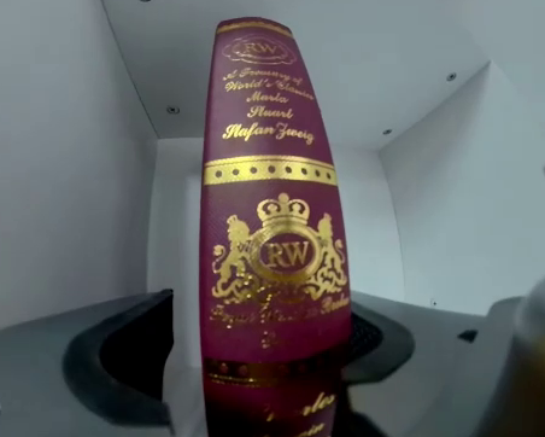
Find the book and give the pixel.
(271, 191)

